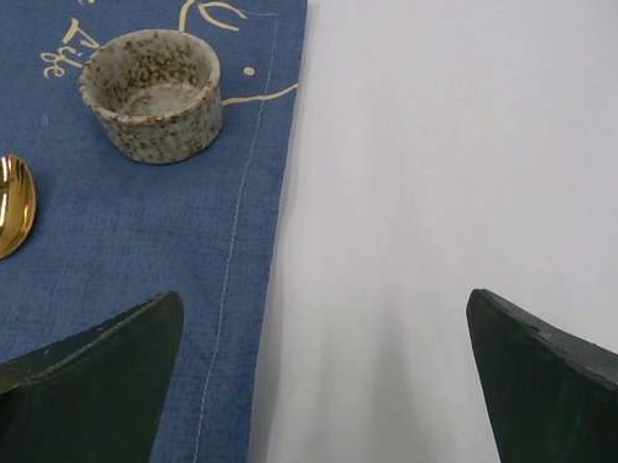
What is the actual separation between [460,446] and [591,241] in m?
0.13

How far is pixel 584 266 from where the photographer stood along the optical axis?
0.24 m

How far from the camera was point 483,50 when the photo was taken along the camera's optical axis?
32.8cm

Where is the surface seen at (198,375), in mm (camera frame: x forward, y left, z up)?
(205, 47, -61)

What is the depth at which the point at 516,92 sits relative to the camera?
1.007 ft

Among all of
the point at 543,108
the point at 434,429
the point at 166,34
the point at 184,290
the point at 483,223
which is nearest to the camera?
the point at 434,429

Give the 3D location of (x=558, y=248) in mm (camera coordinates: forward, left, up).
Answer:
(244, -131, -9)

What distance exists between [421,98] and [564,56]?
0.388 ft

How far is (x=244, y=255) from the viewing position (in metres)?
0.24

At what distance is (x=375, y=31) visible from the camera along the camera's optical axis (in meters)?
0.34

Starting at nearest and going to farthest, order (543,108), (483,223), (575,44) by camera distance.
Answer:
1. (483,223)
2. (543,108)
3. (575,44)

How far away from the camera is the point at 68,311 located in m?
0.22

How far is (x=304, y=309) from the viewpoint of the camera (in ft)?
0.74

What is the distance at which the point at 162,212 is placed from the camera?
0.25 metres

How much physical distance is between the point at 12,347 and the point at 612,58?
0.40 m

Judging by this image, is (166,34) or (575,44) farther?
(575,44)

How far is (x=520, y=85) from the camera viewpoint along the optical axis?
1.019 feet

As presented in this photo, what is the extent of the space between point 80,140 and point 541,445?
271mm

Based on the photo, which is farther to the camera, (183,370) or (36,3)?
(36,3)

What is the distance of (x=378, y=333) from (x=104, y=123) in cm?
17.2

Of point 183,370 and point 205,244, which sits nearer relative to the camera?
point 183,370

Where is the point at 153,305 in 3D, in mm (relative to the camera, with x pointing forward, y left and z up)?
(132, 42, -20)
